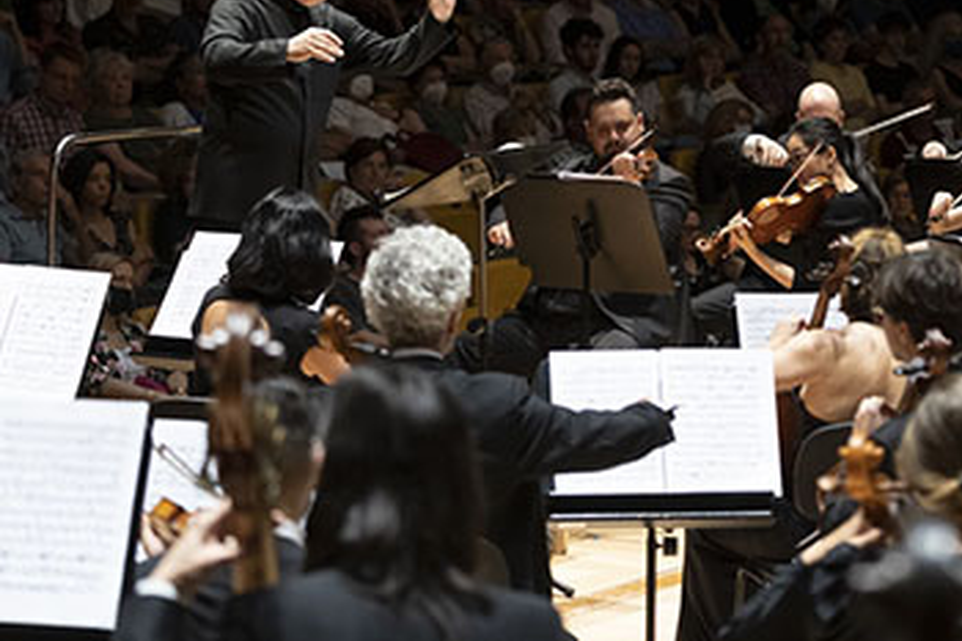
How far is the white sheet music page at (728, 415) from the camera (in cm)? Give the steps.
Edge pixels: (721, 349), (721, 494)
True size: about 28.3 cm
Apparent size = 494 - 349 = 145 px
Focal length: about 4830 px
Distance from the camera = focal length * true size / apparent size = 4830 * 28.3 / 145 = 942.7 cm
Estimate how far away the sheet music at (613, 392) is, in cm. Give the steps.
Edge pixels: (608, 350), (608, 494)
True size: about 28.0 cm
Apparent size = 494 - 350 = 144 px
Distance from the camera = focal length * true size / apparent size = 4830 * 28.0 / 144 = 939.2 cm
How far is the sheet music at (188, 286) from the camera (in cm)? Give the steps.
Edge pixels: (216, 231), (171, 340)
True size: about 27.3 cm
Apparent size = sqrt((216 - 171)^2 + (340 - 231)^2) = 118 px
Distance from the camera = focal length * true size / apparent size = 4830 * 27.3 / 118 = 1117.4 cm
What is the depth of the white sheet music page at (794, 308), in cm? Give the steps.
Edge pixels: (735, 322), (848, 322)
True size: about 26.2 cm
Apparent size = 848 - 735 = 113 px
Distance from the camera = focal length * true size / apparent size = 4830 * 26.2 / 113 = 1119.9 cm
